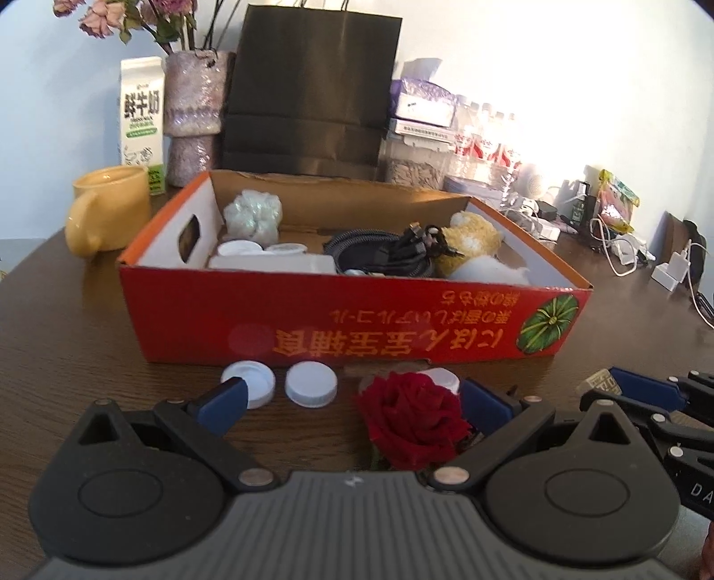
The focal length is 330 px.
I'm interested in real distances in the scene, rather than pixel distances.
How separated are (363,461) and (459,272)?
17.9 centimetres

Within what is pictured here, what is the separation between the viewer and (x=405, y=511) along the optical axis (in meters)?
0.049

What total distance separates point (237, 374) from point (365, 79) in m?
0.474

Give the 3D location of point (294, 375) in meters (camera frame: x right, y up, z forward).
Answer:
(-0.035, -0.045, 0.186)

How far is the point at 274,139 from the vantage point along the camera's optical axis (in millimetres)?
482

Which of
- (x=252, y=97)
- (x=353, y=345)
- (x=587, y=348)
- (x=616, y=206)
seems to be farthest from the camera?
(x=616, y=206)

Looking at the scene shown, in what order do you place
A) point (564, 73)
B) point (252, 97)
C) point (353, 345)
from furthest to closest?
point (564, 73)
point (252, 97)
point (353, 345)

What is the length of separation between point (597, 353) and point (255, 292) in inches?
12.64

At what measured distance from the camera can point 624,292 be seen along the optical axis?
0.431 m

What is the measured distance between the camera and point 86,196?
23.6 centimetres

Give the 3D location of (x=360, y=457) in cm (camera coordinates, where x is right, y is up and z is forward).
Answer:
(0.3, -8.2, 15.8)

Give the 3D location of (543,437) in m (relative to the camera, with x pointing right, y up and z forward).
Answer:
(0.055, -0.041, 0.079)

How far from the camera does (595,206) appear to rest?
25.65 inches

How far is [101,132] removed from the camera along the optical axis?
1.604 ft

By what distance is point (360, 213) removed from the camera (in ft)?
1.266

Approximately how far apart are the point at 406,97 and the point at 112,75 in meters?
0.599

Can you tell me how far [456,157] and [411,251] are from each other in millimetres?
432

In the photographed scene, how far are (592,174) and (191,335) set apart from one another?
3.056 feet

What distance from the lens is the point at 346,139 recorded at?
1.620 feet

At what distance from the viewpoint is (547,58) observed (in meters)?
0.508

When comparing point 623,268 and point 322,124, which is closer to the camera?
point 322,124

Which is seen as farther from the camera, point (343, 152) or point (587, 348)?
point (343, 152)

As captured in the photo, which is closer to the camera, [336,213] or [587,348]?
[587,348]
